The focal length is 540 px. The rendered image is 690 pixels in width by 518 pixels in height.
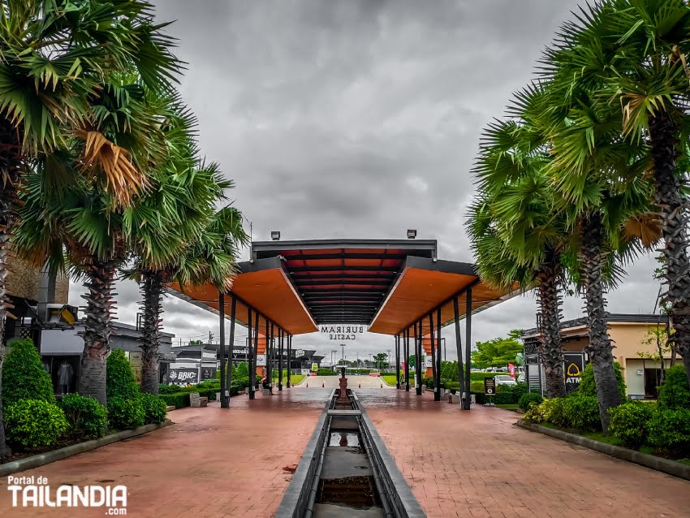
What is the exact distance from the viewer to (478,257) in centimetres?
1541

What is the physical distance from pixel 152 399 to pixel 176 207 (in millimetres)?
5258

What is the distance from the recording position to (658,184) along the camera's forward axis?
25.2ft

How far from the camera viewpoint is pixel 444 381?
34.2m

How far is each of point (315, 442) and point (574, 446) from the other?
5226 mm

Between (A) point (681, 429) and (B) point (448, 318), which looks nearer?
(A) point (681, 429)

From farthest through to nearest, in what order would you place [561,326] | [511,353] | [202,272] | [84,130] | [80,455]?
[511,353] > [561,326] > [202,272] > [80,455] > [84,130]

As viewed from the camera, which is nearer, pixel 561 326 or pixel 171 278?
pixel 171 278

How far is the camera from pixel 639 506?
249 inches

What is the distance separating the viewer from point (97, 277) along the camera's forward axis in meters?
11.4

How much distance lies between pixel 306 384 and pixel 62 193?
126 feet

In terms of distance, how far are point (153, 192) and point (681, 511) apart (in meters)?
10.0

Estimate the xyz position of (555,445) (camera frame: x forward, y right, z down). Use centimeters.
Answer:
(1107, 429, 380)

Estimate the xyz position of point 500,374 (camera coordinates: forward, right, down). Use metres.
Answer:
(54.62, 15.64, 11.64)

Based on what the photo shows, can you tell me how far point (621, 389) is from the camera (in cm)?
1206

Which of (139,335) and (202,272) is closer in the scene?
(202,272)

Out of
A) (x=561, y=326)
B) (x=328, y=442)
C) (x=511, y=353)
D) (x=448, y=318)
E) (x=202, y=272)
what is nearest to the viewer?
(x=328, y=442)

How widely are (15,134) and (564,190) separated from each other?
8278 mm

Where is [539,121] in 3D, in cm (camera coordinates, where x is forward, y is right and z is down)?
(912, 327, -231)

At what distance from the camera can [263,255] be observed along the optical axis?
1900cm

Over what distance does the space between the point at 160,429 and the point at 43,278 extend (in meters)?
5.73

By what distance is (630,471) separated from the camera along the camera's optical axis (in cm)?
834

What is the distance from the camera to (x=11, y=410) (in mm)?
8602
